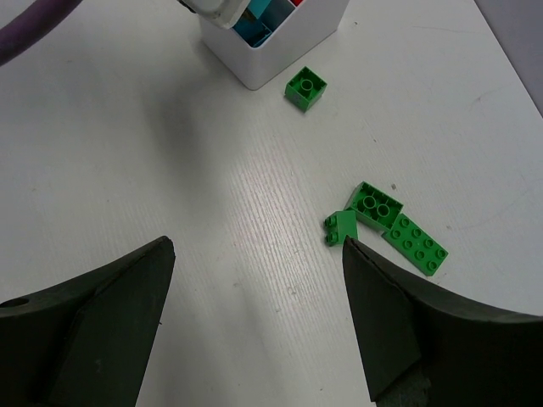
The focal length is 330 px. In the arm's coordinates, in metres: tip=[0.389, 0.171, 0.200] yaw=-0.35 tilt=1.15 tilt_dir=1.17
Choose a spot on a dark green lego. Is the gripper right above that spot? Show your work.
Dark green lego: pixel (405, 236)
Where the gripper would land: (241, 272)
Error right in the picture ≈ 0.166 m
Error up in the picture ≈ 0.037 m
Picture right, in the arm's axes = (cos(yaw), sin(yaw)) = (cos(-0.35), sin(-0.35)) = (0.939, -0.343)
Picture up, in the arm's axes = (-sin(yaw), cos(yaw)) = (0.343, 0.939)
Move = error right × picture right + error up × picture up = 0.166 × (0.939, -0.343) + 0.037 × (0.343, 0.939) = (0.169, -0.022) m
Target = tip + move = (0.389, 0.171) + (0.169, -0.022) = (0.558, 0.149) m
Length of the move = √(0.169² + (-0.022)²) = 0.170 m
Lined up (within 0.02 m)? 0.170 ≥ 0.02, so no
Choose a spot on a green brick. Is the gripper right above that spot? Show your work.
Green brick: pixel (376, 209)
Where the gripper would land: (241, 272)
Error right in the picture ≈ 0.131 m
Error up in the picture ≈ 0.062 m
Picture right, in the arm's axes = (cos(yaw), sin(yaw)) = (cos(-0.35), sin(-0.35)) = (0.939, -0.343)
Picture up, in the arm's axes = (-sin(yaw), cos(yaw)) = (0.343, 0.939)
Move = error right × picture right + error up × picture up = 0.131 × (0.939, -0.343) + 0.062 × (0.343, 0.939) = (0.144, 0.013) m
Target = tip + move = (0.389, 0.171) + (0.144, 0.013) = (0.533, 0.184) m
Length of the move = √(0.144² + 0.013²) = 0.145 m
Lined up (within 0.02 m)? 0.145 ≥ 0.02, so no
